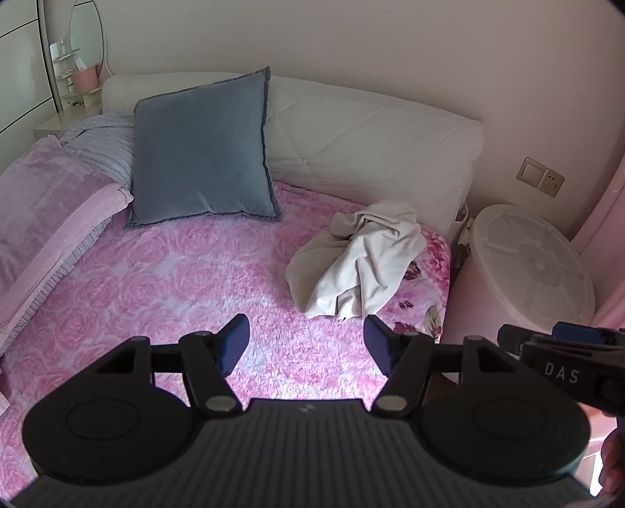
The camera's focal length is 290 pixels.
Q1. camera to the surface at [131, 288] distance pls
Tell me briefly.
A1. Maybe 58.0 centimeters.

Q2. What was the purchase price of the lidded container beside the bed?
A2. The purchase price of the container cannot be determined from the photo.

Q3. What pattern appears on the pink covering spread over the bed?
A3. A floral rose pattern

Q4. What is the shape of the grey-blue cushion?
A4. The grey-blue cushion is approximately square.

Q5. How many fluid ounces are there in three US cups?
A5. Three US cups are equal to 24 US fluid ounces.

